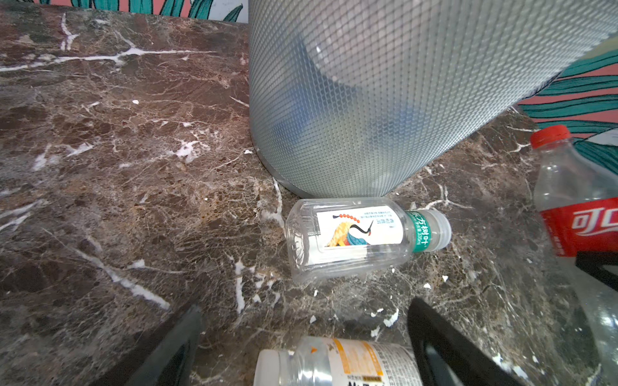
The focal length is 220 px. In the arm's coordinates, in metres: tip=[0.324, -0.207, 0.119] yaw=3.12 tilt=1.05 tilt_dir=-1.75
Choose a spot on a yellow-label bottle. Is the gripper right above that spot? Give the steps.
Yellow-label bottle: pixel (337, 364)
Spot straight below the gripper: (267, 322)
Offset right in the image ≈ 0.038 m
Offset up in the image ≈ -0.023 m
Image right, in the arm's axes = (cos(yaw), sin(yaw)) = (cos(3.12), sin(3.12)) = (-1.000, 0.022)
Image up, in the arm's axes = (-sin(yaw), cos(yaw)) = (-0.022, -1.000)
Move = offset right × image right + offset up × image up = 0.038 × (-1.000, 0.022) + (-0.023) × (-0.022, -1.000) = (-0.037, 0.024) m
New position = tip + move = (0.324, -0.207) + (-0.037, 0.024) = (0.287, -0.183) m
Distance to move = √((-0.037)² + 0.024²) = 0.044 m
Lined up (within 0.02 m)? 0.044 ≥ 0.02, so no
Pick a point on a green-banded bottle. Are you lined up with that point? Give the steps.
Green-banded bottle: pixel (361, 237)
Spot straight below the gripper: (267, 322)
Offset right in the image ≈ 0.061 m
Offset up in the image ≈ 0.051 m
Image right, in the arm's axes = (cos(yaw), sin(yaw)) = (cos(3.12), sin(3.12)) = (-1.000, 0.022)
Image up, in the arm's axes = (-sin(yaw), cos(yaw)) = (-0.022, -1.000)
Move = offset right × image right + offset up × image up = 0.061 × (-1.000, 0.022) + 0.051 × (-0.022, -1.000) = (-0.062, -0.050) m
New position = tip + move = (0.324, -0.207) + (-0.062, -0.050) = (0.262, -0.257) m
Distance to move = √((-0.062)² + (-0.050)²) = 0.080 m
Lined up (within 0.02 m)? 0.080 ≥ 0.02, so no
